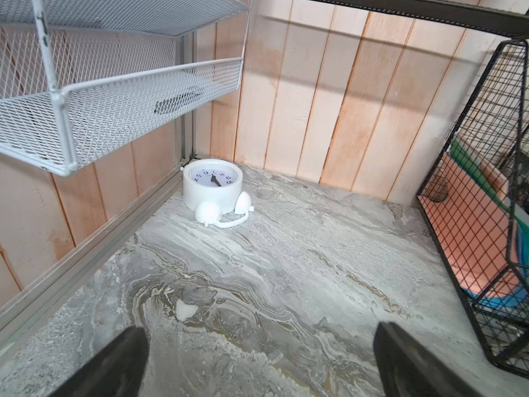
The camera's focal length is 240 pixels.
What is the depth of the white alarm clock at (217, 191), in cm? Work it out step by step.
Real size ≈ 8.5 cm
Edges: (184, 202), (242, 184)
Apparent size = √((242 − 184)² + (202 − 184)²) = 61 px
Depth = focal length × real size / apparent size = 240 × 8.5 / 61 = 33.4 cm
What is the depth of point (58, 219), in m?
0.29
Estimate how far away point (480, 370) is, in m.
0.22
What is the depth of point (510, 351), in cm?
21.2
